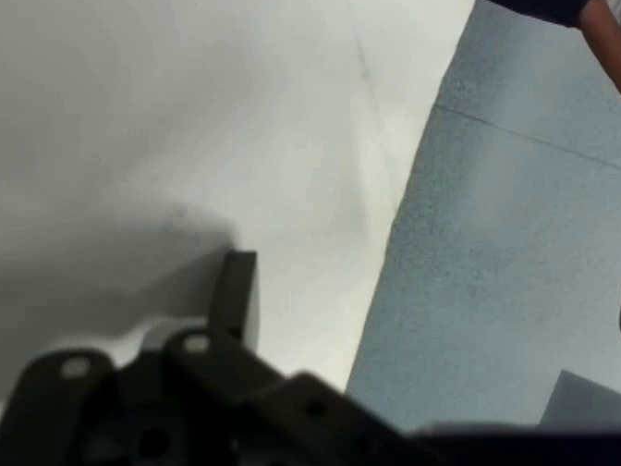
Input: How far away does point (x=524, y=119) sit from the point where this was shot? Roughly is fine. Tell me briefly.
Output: About 1.7 metres.
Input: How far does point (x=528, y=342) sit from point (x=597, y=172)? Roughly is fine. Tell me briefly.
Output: 0.5 metres
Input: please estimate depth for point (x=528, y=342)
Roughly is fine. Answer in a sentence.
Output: I'd say 1.8 metres.
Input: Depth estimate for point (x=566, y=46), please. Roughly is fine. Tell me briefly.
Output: Close to 1.6 metres.
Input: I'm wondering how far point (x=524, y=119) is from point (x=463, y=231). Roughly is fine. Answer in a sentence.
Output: I'd say 0.3 metres.
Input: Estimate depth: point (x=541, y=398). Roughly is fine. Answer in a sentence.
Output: The depth is 1.9 metres.
